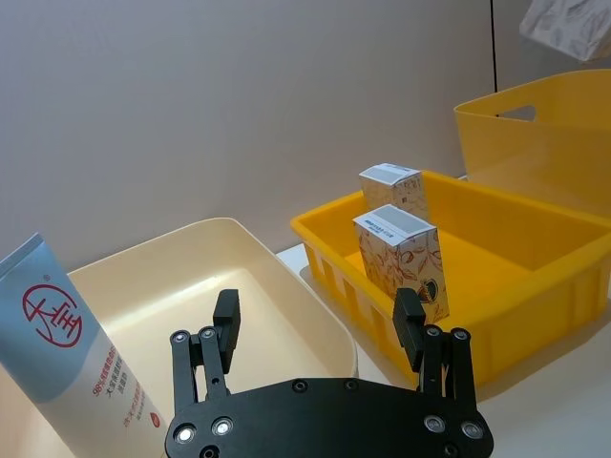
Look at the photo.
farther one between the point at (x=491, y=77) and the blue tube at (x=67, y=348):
point at (x=491, y=77)
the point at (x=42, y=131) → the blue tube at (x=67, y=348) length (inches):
11.1
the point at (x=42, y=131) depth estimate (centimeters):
37.6
